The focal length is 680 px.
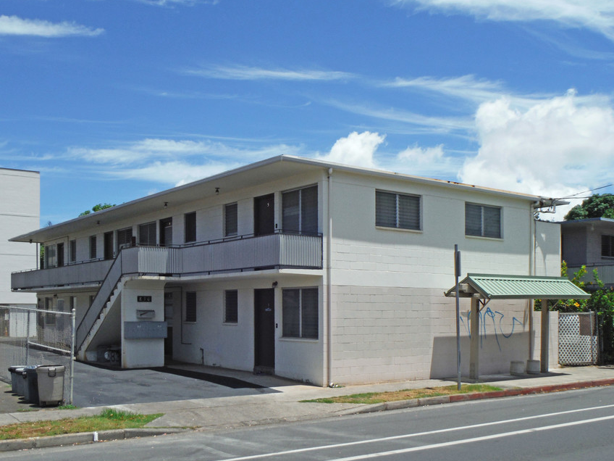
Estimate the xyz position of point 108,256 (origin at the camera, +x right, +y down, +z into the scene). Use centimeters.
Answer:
(-887, 118, 3018)

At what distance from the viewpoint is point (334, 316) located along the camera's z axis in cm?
1770

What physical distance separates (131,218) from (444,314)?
14.0 m

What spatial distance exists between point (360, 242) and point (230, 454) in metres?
9.55

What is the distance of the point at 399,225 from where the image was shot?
1953 cm

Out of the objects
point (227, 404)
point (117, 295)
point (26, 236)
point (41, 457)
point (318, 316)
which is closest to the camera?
point (41, 457)

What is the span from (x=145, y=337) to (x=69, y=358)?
23.1 feet

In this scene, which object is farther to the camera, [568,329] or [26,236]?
[26,236]

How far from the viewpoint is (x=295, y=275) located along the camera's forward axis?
18.3m

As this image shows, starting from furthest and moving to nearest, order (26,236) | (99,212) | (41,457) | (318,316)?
(26,236) → (99,212) → (318,316) → (41,457)

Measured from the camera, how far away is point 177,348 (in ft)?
80.3

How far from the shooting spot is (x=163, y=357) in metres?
22.9

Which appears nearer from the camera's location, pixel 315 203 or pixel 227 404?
pixel 227 404

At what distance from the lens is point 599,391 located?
17838mm

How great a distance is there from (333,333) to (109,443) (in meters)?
7.65

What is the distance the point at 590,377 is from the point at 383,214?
26.1ft

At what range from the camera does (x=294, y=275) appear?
60.3 feet

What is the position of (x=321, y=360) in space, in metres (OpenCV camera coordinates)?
(0.37, 3.37, 17.57)

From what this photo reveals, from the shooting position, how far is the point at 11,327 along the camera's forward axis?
62.2ft

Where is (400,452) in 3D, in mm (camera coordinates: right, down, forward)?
(1333, 3180, 9687)

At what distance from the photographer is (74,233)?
33.7m

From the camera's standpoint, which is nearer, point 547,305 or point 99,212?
point 547,305

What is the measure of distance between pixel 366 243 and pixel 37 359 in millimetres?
8989
